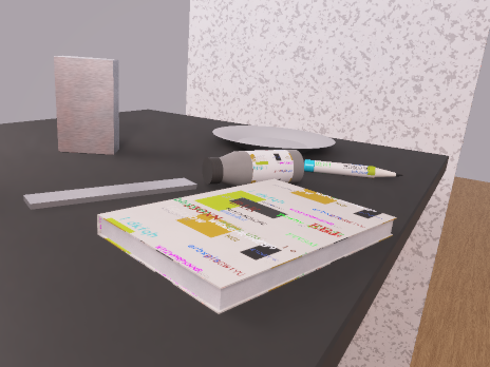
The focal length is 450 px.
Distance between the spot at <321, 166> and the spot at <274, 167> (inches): 5
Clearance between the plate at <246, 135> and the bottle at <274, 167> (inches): 4
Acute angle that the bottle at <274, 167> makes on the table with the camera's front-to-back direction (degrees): 61
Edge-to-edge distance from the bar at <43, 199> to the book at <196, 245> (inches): 2
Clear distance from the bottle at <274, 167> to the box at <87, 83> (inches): 7
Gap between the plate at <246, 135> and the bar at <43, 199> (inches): 7
